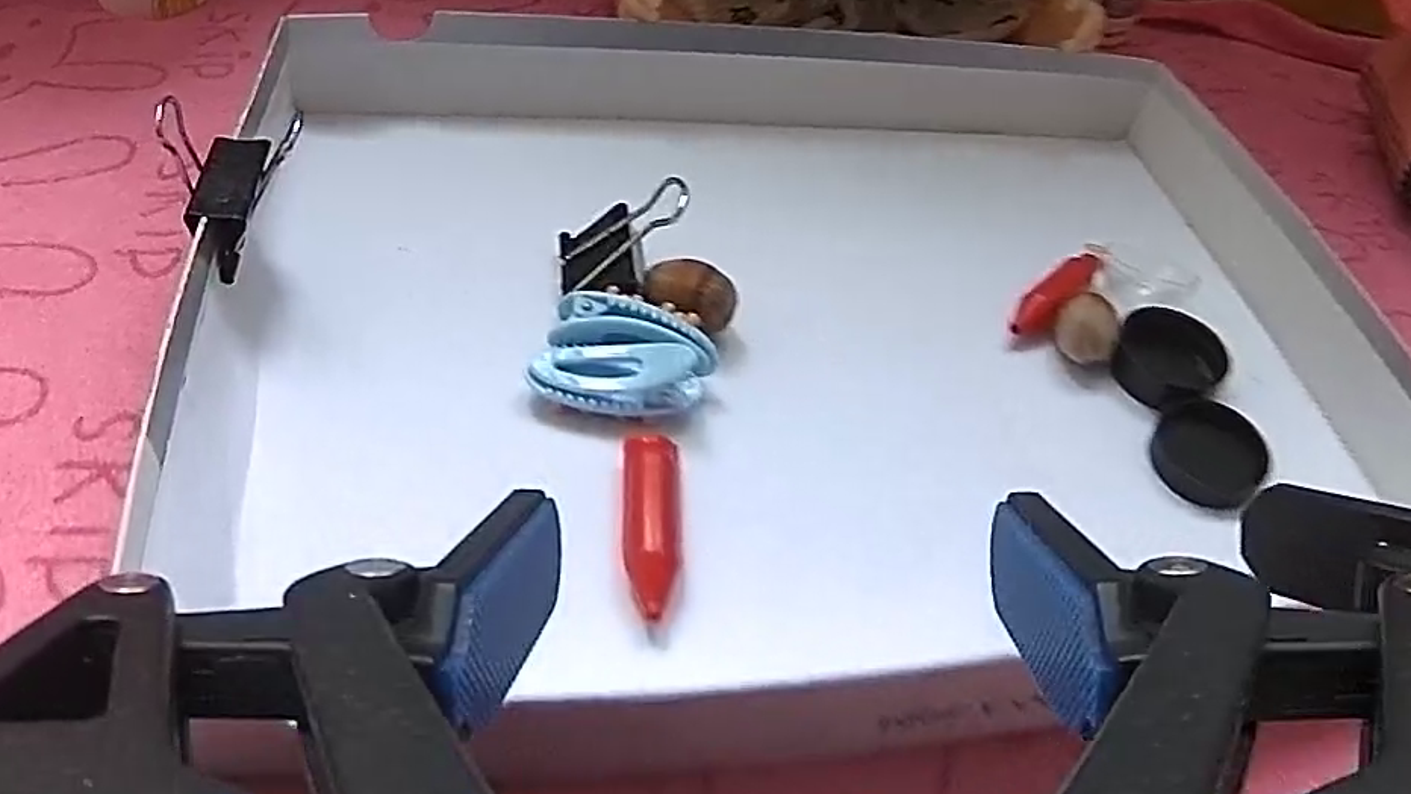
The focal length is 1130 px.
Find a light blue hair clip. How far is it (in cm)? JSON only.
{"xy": [619, 359], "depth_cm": 25.4}
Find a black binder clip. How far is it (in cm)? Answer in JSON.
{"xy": [609, 238], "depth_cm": 28.6}
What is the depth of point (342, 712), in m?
0.07
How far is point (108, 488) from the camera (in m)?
0.21
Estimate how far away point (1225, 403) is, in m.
0.30
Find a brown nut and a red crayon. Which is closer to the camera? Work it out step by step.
Brown nut: pixel (695, 291), depth ≈ 27.3 cm
Red crayon: pixel (650, 523), depth ≈ 22.1 cm
Comparison: 22.1 < 27.3
Closer to the camera: red crayon
